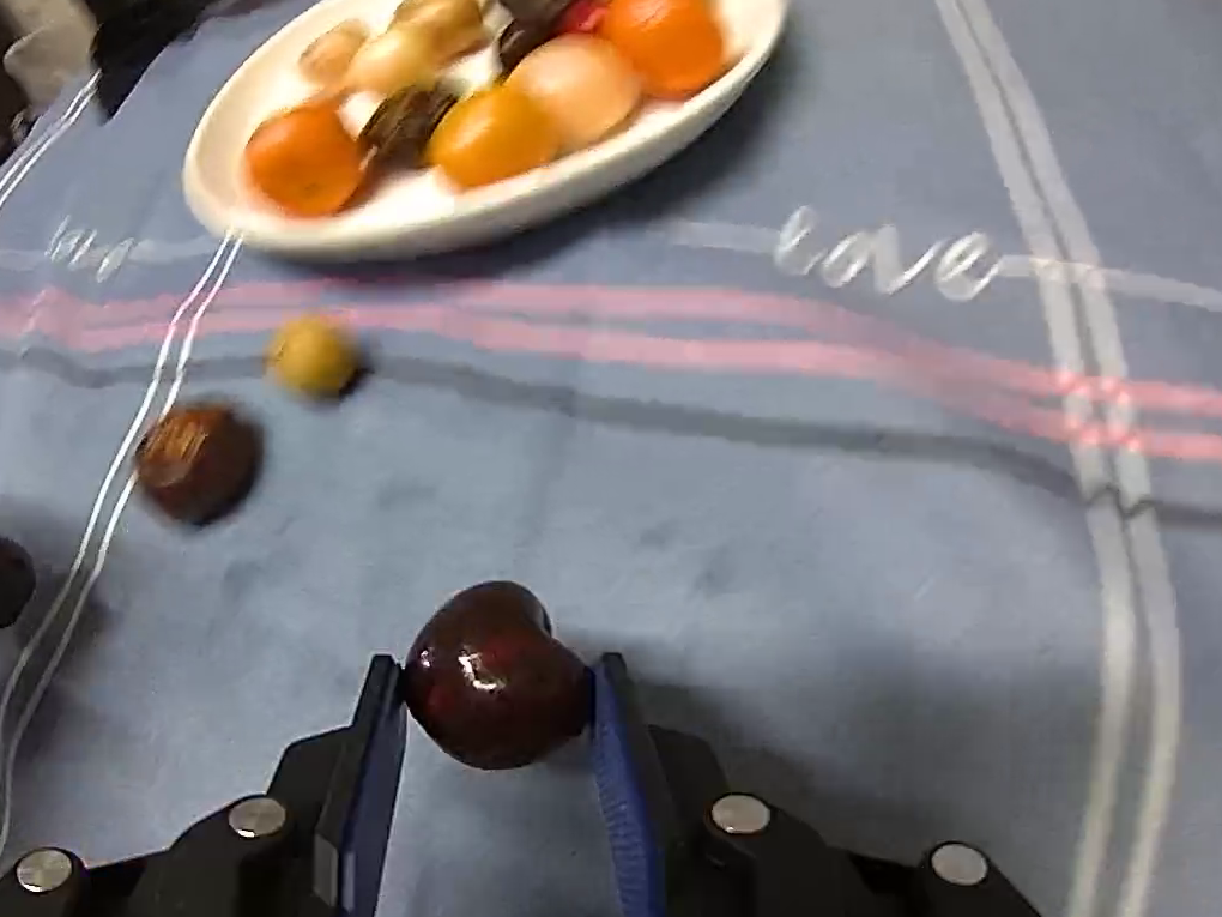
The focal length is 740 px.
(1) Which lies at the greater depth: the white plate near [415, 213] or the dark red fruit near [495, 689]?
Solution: the white plate
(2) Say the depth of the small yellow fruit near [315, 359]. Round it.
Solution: 21 cm
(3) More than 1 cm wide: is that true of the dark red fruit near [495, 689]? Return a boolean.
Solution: true
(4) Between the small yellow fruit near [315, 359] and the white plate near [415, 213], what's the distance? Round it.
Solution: 5 cm
